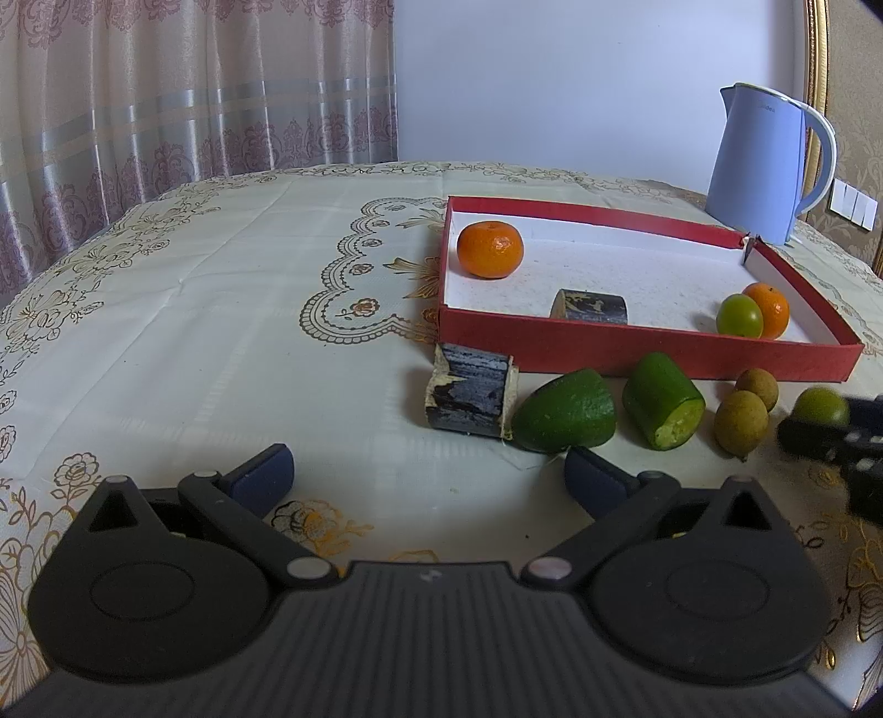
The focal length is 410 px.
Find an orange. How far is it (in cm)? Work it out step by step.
Location: (489, 248)
Edge pixels: (457, 249), (523, 249)
Size in the image = 523 − 457 = 66 px
True size ≈ 4.4 cm
Depth = focal length × true size / size in the image = 410 × 4.4 / 66 = 27.3 cm
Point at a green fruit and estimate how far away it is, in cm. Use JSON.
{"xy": [572, 410], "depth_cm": 14.6}
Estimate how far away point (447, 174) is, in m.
0.524
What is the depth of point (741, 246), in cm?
31.6
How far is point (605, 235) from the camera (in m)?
0.327
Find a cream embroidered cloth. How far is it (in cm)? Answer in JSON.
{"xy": [240, 315], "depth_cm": 23.8}
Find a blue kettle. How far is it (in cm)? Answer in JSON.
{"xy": [755, 190], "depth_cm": 41.1}
